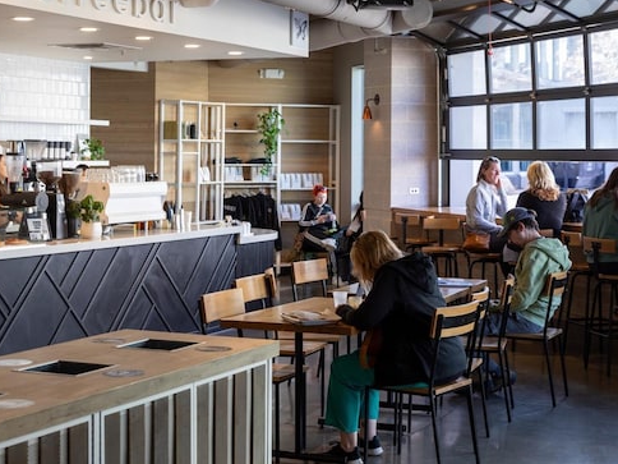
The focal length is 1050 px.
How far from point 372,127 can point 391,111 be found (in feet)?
1.51

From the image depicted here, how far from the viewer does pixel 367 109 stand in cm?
1323

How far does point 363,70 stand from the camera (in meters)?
14.8

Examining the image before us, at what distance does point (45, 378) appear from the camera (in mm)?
3453

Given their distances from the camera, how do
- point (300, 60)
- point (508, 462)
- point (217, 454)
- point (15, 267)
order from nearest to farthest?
point (217, 454), point (508, 462), point (15, 267), point (300, 60)

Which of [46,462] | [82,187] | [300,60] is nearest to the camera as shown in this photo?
[46,462]

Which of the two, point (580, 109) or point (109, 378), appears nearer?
point (109, 378)

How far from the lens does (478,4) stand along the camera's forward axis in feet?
37.3

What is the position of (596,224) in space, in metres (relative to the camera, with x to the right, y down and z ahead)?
(2.43, -0.06, 8.83)

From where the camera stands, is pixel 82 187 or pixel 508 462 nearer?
pixel 508 462

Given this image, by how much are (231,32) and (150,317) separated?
105 inches

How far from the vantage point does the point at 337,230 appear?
12913mm

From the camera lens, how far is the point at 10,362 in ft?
12.3

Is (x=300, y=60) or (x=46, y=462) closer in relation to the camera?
(x=46, y=462)

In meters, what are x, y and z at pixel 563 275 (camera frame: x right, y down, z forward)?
(1.73, 0.29, 7.11)

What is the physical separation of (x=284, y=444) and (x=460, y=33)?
25.7ft

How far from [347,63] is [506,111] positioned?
10.7 ft

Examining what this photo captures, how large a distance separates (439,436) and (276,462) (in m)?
1.13

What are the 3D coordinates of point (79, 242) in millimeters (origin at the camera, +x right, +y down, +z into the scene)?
(-1694, 75, 7761)

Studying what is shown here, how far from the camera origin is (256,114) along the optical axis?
1499 centimetres

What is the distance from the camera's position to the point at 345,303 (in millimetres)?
5849

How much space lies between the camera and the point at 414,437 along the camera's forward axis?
6.28m

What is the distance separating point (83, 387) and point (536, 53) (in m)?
9.26
